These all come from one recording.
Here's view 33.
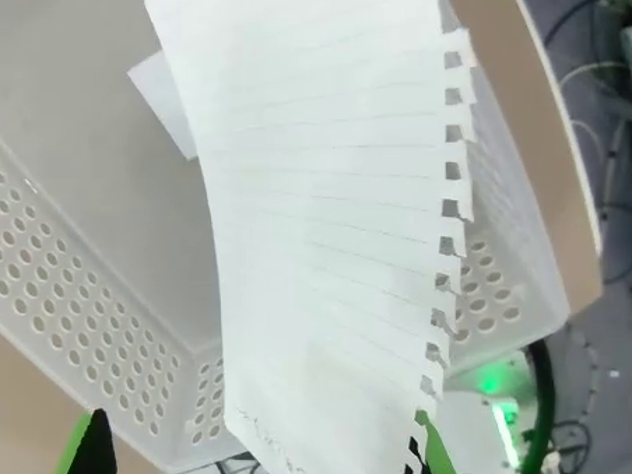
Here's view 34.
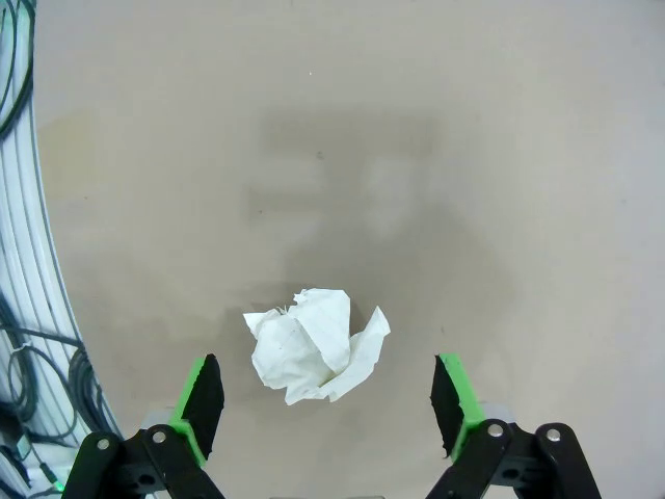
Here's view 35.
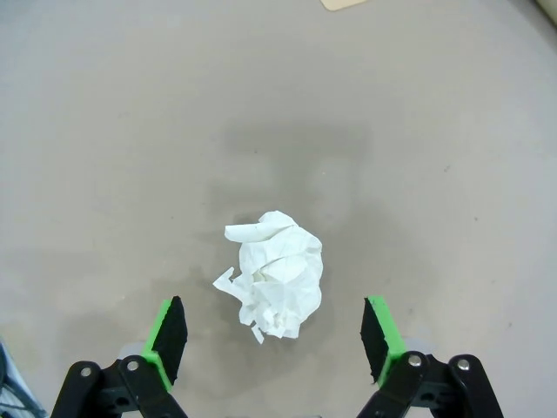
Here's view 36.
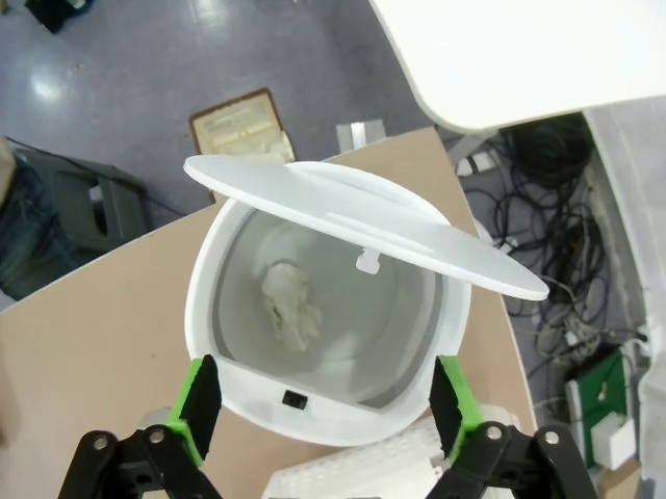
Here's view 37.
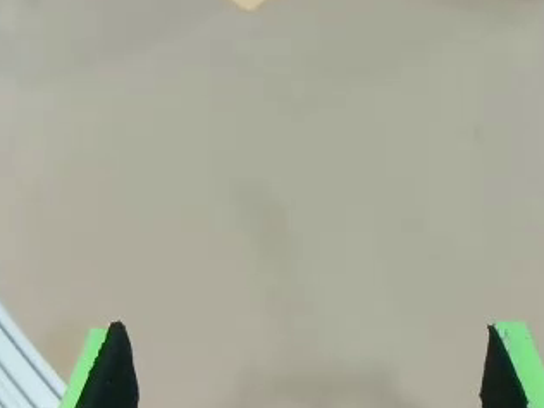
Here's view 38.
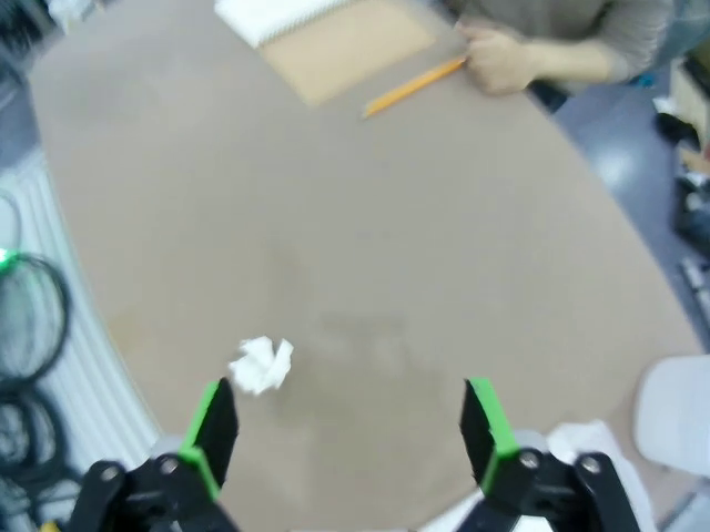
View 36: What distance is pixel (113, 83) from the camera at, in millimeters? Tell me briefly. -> About 1187 mm from the camera.
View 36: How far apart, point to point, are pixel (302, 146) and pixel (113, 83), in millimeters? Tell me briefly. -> I get 812 mm.
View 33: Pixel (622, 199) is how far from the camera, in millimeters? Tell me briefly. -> Close to 1216 mm.
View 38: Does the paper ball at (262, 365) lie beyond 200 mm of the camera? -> Yes
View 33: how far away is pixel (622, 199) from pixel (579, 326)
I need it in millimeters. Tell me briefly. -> The distance is about 455 mm.
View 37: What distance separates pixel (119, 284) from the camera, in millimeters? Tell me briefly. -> Maybe 504 mm.
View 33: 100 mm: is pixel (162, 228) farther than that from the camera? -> Yes
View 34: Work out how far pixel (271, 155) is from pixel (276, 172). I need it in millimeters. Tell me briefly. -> They're about 8 mm apart.
